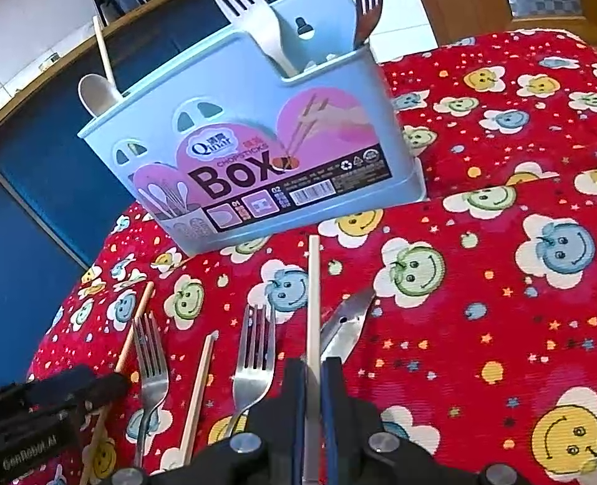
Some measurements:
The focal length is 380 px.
Q1. Let me know the depth of the white chopstick at (313,301). In centimetres, please. Answer in JSON.
A1. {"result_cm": 15.2}

Q2. Let me know the depth of the utensil box at (259,164). In centimetres, please. Answer in JSON.
A2. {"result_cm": 21.5}

Q3. Let me know the depth of the surface at (466,428). In centimetres, please. Answer in JSON.
A3. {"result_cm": 11.9}

Q4. Let me know the depth of the surface at (67,257). In centimetres, please. Answer in JSON.
A4. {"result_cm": 61.3}

Q5. Let me know the depth of the surface at (73,78). In centimetres, please. Answer in JSON.
A5. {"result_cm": 57.9}

Q6. Let me know the depth of the surface at (173,437). In centimetres, please. Answer in JSON.
A6. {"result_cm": 18.1}

